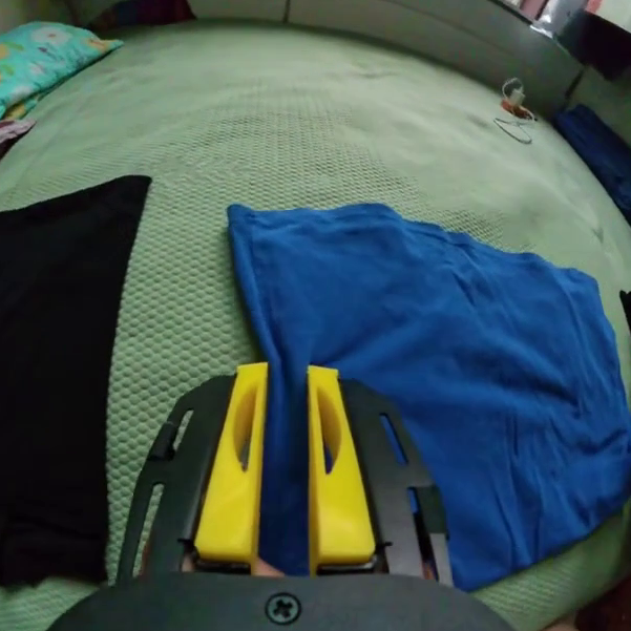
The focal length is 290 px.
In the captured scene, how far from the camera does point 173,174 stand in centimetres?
29.8

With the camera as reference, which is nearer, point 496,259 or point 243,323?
point 243,323

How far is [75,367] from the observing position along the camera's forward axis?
7.04 inches

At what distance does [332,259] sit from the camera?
282 mm

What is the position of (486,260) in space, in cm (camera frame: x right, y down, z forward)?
(20.6, -7.4, 33.1)

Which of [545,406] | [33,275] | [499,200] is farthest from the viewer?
[499,200]

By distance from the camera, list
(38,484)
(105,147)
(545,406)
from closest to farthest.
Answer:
(38,484), (545,406), (105,147)

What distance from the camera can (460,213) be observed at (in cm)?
36.9

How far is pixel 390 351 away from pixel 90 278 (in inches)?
10.55

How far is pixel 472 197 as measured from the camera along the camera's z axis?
1.314 feet

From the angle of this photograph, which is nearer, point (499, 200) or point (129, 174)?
point (129, 174)

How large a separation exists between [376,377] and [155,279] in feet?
0.671

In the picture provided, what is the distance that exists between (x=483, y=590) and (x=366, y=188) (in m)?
0.442

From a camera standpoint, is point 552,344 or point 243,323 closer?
point 243,323

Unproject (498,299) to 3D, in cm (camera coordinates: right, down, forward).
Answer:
(20.5, -2.7, 30.4)

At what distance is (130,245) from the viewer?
24.0 centimetres

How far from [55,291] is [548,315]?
1.738 ft

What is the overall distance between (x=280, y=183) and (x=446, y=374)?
25.8 centimetres

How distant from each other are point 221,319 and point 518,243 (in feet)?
1.376

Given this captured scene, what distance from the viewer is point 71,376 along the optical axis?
175 mm

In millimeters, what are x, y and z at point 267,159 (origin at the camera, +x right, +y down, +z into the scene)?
(-53, -191, 335)

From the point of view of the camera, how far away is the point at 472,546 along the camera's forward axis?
0.183 m

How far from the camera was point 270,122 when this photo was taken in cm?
38.5
